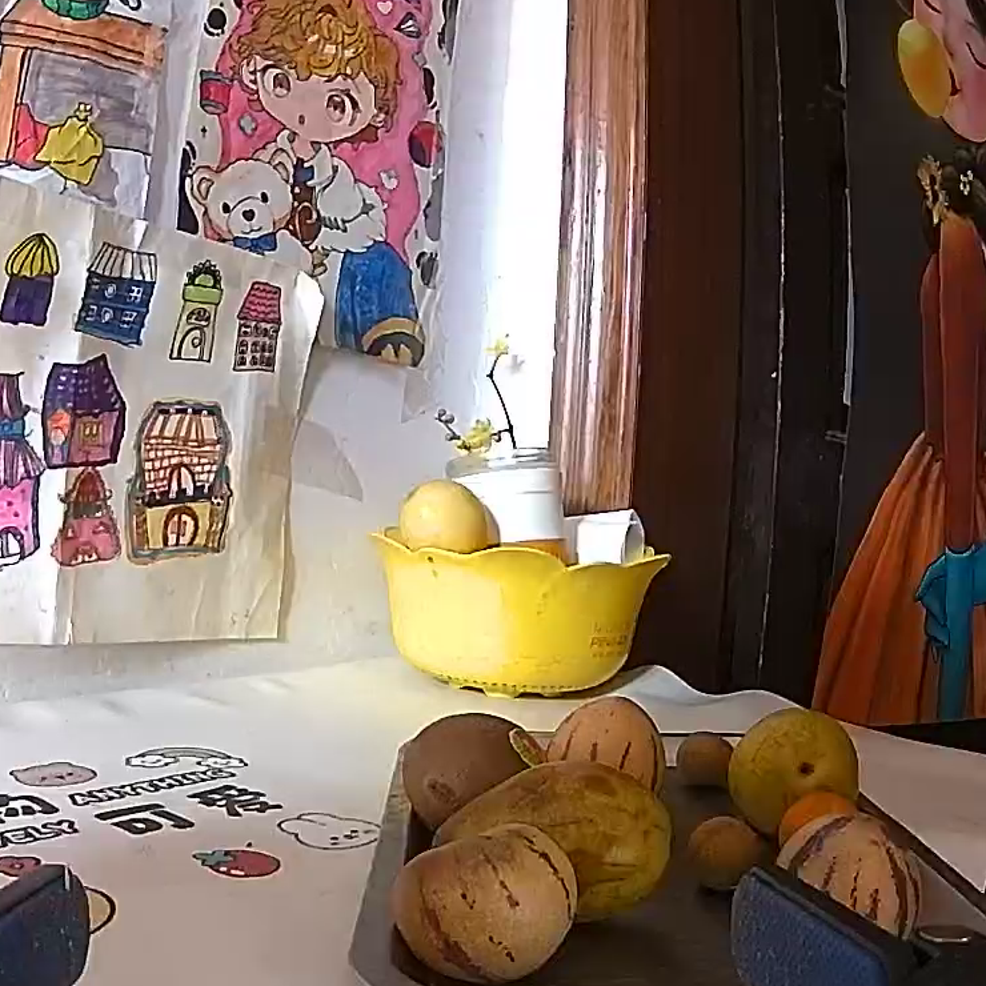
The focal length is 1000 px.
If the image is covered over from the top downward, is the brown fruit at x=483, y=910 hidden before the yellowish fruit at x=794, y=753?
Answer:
no
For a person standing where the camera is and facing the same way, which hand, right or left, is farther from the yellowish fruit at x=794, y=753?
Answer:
left
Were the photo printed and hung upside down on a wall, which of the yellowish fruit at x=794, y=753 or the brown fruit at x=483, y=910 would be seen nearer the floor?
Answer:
the yellowish fruit
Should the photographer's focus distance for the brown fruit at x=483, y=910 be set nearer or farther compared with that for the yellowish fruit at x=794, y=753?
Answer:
nearer
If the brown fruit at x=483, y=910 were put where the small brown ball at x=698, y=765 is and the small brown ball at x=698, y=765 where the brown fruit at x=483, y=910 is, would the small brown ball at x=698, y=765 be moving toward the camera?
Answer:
yes
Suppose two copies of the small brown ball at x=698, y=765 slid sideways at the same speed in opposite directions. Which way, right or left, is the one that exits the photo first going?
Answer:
right
